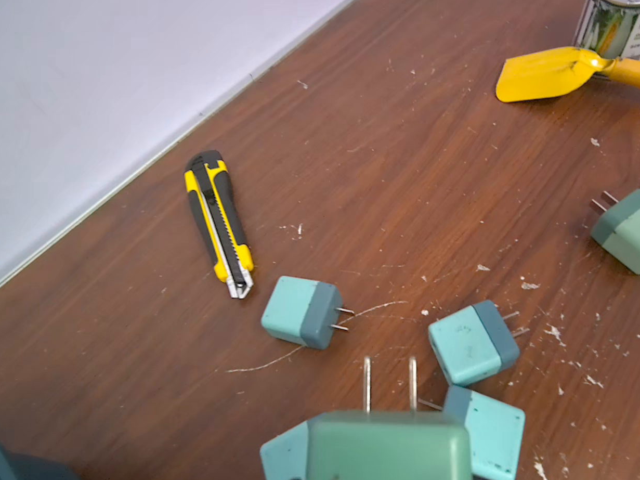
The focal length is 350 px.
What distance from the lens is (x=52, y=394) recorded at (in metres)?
0.291

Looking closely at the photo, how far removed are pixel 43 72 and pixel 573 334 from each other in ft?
1.552

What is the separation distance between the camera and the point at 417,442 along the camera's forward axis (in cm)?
7.2

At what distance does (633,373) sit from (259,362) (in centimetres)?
25.4

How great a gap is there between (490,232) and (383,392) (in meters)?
0.148

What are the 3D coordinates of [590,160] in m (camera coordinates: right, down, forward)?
(0.239, -0.067, 0.283)

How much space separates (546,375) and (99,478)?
0.303m

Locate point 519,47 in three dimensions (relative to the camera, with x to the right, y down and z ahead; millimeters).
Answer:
(228, -204, 392)

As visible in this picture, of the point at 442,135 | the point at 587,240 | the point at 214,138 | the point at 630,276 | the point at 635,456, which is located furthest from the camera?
the point at 214,138

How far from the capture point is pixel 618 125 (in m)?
0.296

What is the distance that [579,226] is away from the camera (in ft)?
0.825

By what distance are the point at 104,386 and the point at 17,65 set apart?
25.8cm

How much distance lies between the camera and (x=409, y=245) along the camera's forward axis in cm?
28.2

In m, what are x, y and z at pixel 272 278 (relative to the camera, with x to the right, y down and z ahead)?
(-0.036, 0.031, 0.297)

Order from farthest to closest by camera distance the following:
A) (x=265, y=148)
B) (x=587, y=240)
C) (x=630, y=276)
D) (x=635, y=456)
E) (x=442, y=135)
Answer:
(x=265, y=148) > (x=442, y=135) > (x=587, y=240) > (x=630, y=276) > (x=635, y=456)

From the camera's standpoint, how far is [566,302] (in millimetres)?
222

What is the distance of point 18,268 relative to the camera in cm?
38.3

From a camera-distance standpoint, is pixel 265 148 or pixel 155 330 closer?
pixel 155 330

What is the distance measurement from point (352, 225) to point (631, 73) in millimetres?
286

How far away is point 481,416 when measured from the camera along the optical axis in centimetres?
17.4

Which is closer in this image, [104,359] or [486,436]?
[486,436]

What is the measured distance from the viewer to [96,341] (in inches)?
12.15

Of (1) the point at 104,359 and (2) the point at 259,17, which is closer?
(1) the point at 104,359
